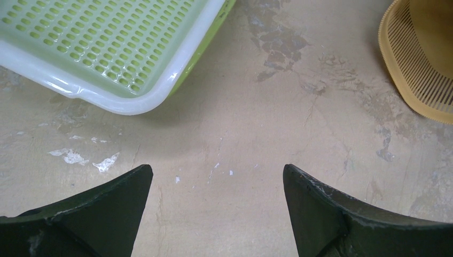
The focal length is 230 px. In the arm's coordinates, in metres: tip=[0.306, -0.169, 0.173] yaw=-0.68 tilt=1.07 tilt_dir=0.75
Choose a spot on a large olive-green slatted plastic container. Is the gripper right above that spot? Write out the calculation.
Large olive-green slatted plastic container: at (110, 51)
Going straight down, the gripper lands at: (192, 174)
Offset right in the picture ~ -0.111 m
Offset up in the picture ~ 0.153 m
Picture right, in the arm's axes = (cos(yaw), sin(yaw)) = (cos(-0.68), sin(-0.68)) = (0.778, -0.629)
Picture up, in the arm's axes = (-sin(yaw), cos(yaw)) = (0.629, 0.778)
Move = offset right * picture right + offset up * picture up = -0.111 * (0.778, -0.629) + 0.153 * (0.629, 0.778) = (0.010, 0.189) m
Goal = tip + move = (0.306, -0.169) + (0.010, 0.189) = (0.316, 0.020) m
Distance to move = sqrt(0.010**2 + 0.189**2) = 0.189 m
Lined up (within 0.02 m)? 0.189 >= 0.02, so no
